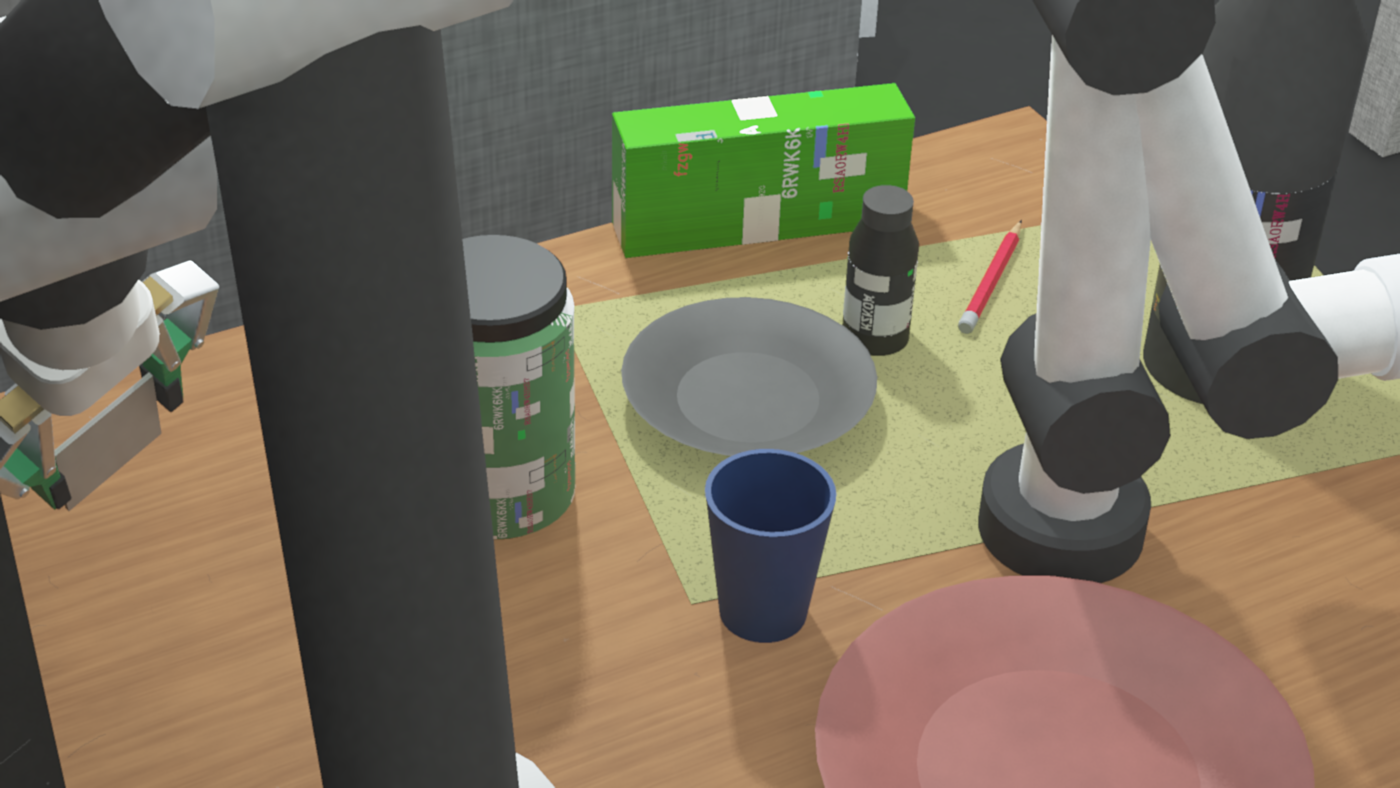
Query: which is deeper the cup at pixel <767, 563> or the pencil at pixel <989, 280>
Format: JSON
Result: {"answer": "pencil"}
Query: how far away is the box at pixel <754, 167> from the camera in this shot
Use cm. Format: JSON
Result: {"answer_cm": 144.8}
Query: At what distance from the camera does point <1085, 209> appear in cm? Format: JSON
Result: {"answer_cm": 110.4}
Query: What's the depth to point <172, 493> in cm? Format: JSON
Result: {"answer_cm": 128.3}
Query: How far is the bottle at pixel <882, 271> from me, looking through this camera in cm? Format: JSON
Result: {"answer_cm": 135.6}
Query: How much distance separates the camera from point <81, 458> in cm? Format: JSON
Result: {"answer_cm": 104.2}
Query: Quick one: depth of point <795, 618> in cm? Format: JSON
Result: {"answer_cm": 119.7}
